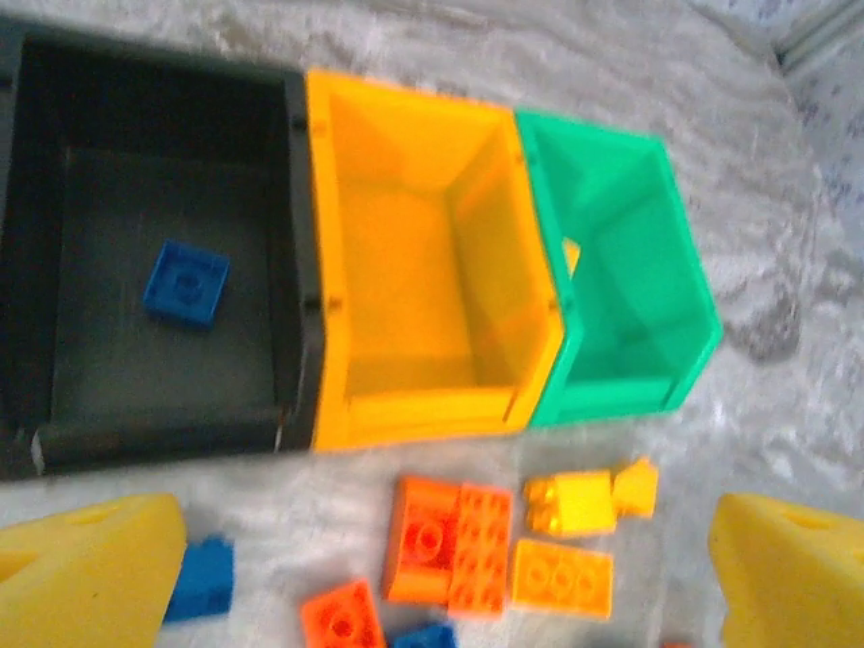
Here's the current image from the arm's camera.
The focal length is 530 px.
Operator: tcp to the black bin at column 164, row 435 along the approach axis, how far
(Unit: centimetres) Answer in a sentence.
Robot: Ignoring sideways offset, the black bin at column 164, row 435 is ahead of the fingertips along the tool axis by 10.8 centimetres.
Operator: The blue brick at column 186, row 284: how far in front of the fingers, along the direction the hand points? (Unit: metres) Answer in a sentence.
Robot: The remaining forward travel before the fingers are even with the blue brick at column 186, row 284 is 0.173 metres.
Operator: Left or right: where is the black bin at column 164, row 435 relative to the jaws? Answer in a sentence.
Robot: The black bin at column 164, row 435 is positioned to the gripper's left.
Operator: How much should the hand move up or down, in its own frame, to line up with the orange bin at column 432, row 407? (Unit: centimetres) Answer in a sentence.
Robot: In the gripper frame, the vertical correction needed to align with the orange bin at column 432, row 407 is 8.1 centimetres down.
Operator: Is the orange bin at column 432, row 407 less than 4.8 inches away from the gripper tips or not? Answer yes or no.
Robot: no
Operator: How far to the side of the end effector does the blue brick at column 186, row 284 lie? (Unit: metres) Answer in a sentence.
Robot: Laterally, the blue brick at column 186, row 284 lies away from the gripper tips by 0.128 metres to the left.
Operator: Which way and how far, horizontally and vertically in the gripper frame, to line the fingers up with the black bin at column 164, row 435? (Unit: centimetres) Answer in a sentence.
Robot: To center the black bin at column 164, row 435 on the tool axis, the gripper moves 11.7 centimetres to the left and 6.4 centimetres down.
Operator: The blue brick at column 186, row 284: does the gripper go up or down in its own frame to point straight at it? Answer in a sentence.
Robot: For pointing at the blue brick at column 186, row 284, the required vertical shift in gripper coordinates is down.
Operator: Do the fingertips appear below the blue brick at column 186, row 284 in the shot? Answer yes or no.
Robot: Yes.
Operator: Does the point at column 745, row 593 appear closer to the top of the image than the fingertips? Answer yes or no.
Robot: No.
